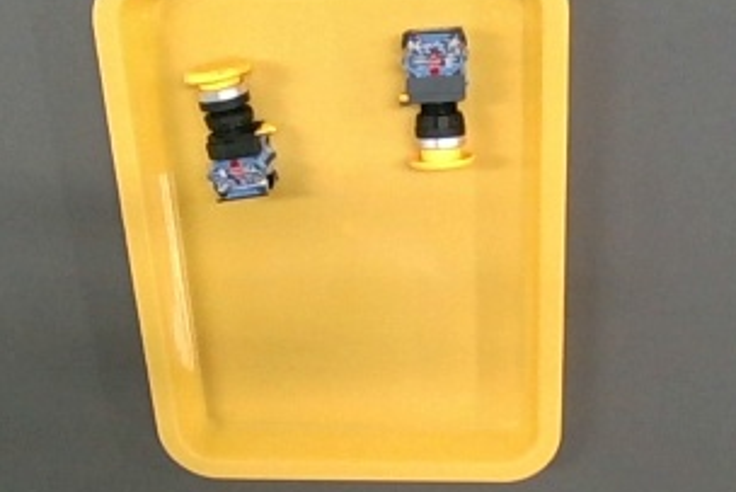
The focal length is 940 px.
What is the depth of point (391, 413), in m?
0.636
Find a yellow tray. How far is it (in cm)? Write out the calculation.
Location: (354, 323)
Opposite edges: (124, 214), (562, 214)
Size in pixels = 562 - 124 = 438 px
Real size ~ 26.4 cm
Distance = focal length * real size / size in pixels = 940 * 26.4 / 438 = 56.7 cm
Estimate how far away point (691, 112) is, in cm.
55.3
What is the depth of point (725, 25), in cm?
53.4
